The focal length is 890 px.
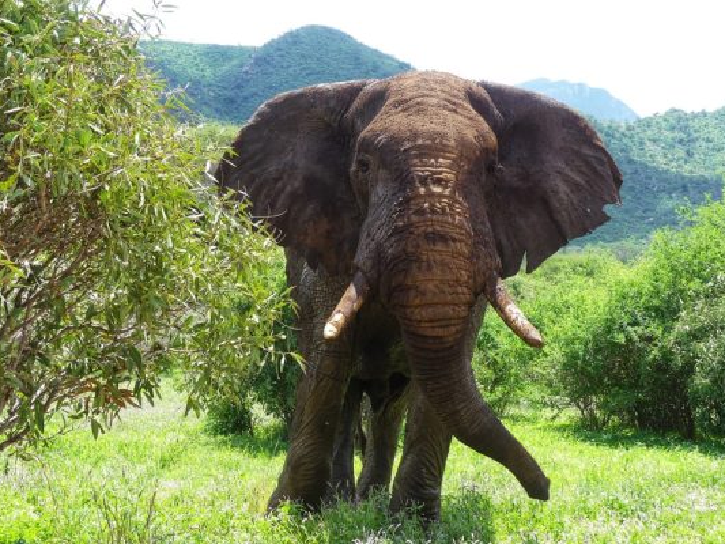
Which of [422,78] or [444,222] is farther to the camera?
[422,78]

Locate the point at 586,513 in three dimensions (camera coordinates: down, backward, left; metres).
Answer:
(1.84, -6.74, -1.71)

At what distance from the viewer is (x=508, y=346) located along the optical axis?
20.9m

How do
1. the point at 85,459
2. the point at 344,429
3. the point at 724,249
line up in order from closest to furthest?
the point at 344,429, the point at 85,459, the point at 724,249

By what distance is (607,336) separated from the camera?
18.5 metres

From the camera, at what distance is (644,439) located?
666 inches

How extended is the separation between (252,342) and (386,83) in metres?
2.89

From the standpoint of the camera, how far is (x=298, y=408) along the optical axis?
24.3 ft

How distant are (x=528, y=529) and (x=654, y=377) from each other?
12.3 m

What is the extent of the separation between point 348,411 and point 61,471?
4554mm

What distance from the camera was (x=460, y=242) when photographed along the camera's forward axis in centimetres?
547

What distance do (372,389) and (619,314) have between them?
11.3m

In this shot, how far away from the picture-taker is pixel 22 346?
13.9 feet

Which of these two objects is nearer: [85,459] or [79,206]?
[79,206]

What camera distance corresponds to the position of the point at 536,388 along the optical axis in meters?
21.4

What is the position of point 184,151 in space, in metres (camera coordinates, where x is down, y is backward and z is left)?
(-0.59, -4.35, 0.87)

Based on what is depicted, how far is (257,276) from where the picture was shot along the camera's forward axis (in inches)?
209

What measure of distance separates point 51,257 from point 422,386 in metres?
2.49

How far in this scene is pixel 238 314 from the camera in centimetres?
493

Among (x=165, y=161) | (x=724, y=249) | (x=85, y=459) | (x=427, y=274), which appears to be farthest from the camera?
(x=724, y=249)

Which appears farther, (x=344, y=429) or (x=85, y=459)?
(x=85, y=459)

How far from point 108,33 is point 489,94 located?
12.0 feet

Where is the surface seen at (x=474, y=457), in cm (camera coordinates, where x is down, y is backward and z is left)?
(285, -1360, -171)
